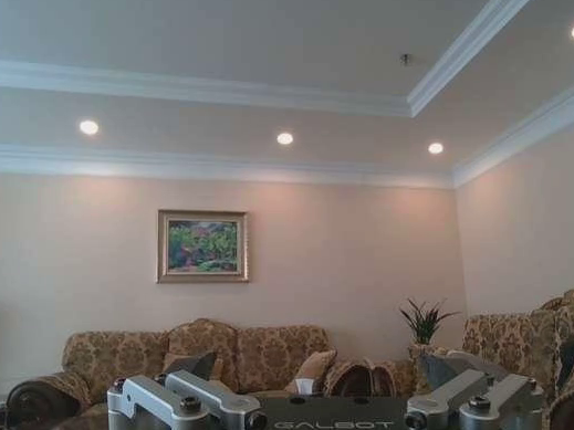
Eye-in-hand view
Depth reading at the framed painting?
about 3.8 m
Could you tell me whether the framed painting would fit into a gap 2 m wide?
yes
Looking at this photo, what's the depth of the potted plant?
about 3.9 m
